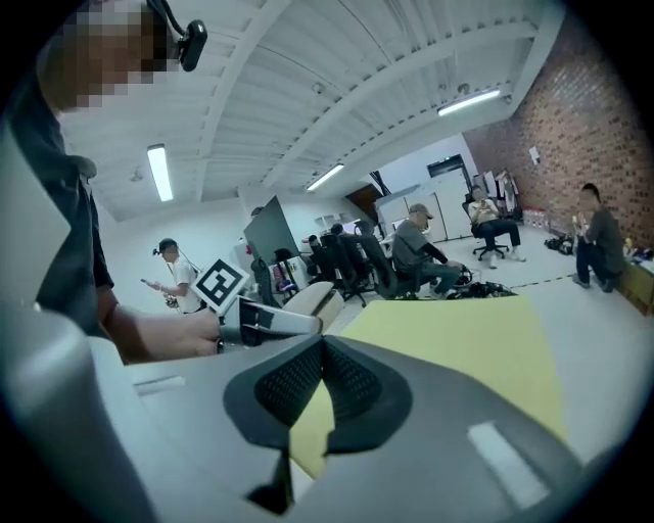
**Question:** What's the depth to the case at 309,300? I need it in m. Leave out the unit.
**Answer:** 0.22

**Question:** Give me the depth of the spot at 415,146. I need it in m. Leave out the unit.
**Answer:** 2.78

**Question:** depth check: the spot at 341,202 vs the spot at 338,270, which is farther
**Answer:** spot at 341,202

